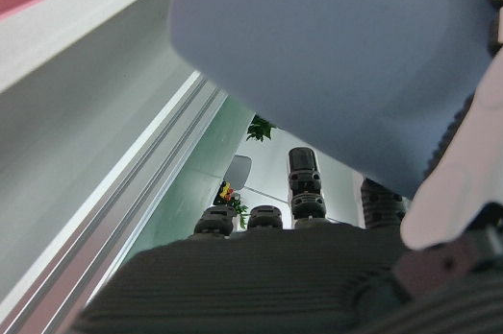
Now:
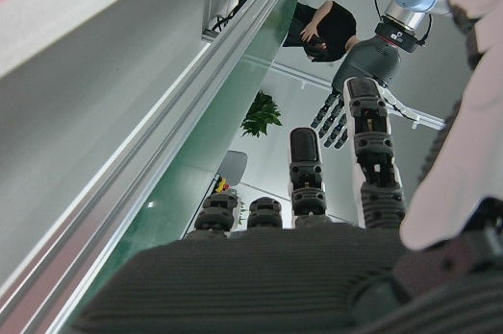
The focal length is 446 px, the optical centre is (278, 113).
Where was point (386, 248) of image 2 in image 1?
on the gripper
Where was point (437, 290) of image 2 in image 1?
on the gripper
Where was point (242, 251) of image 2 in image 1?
on the gripper
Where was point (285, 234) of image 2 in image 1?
on the gripper
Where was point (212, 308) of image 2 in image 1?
on the gripper
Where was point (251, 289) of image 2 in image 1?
on the gripper
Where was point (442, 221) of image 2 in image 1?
on the gripper
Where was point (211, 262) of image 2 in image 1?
on the gripper
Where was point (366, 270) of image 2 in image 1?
on the gripper
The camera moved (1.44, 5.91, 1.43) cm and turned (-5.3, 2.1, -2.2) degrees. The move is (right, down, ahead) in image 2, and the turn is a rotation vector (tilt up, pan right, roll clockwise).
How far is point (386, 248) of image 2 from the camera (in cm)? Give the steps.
Same point in image 1: it moves with the camera, so can't triangulate
Depth ≈ 8.9 cm
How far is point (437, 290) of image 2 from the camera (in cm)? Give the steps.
Same point in image 1: it moves with the camera, so can't triangulate
Depth ≈ 6.4 cm
